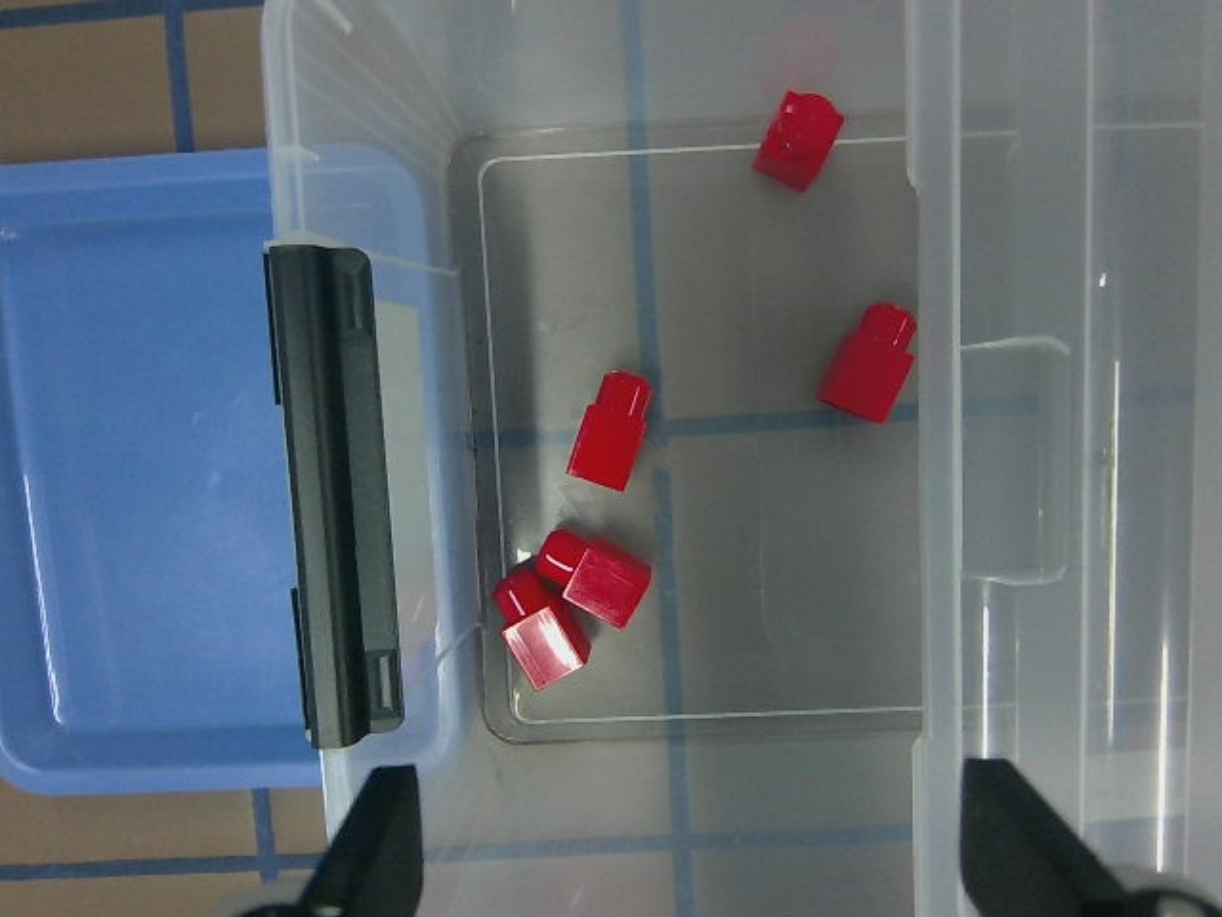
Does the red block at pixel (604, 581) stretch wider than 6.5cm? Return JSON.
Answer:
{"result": false}
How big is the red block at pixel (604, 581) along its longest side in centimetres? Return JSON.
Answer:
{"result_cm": 5.7}
